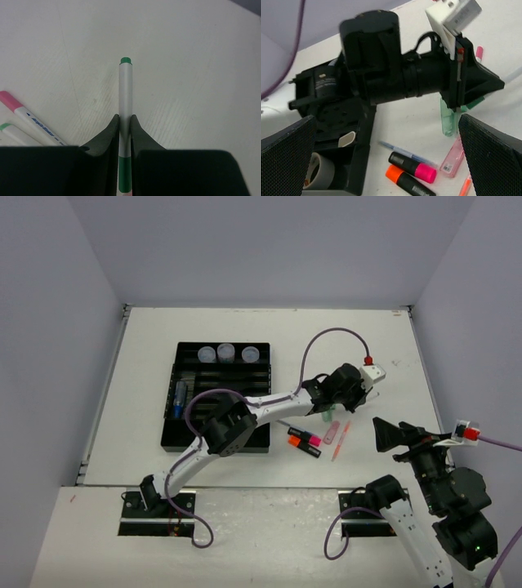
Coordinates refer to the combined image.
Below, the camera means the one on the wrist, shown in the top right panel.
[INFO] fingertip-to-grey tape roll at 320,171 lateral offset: left: 149 millimetres
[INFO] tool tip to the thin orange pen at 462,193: 299 millimetres
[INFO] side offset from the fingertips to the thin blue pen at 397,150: right: 17 millimetres
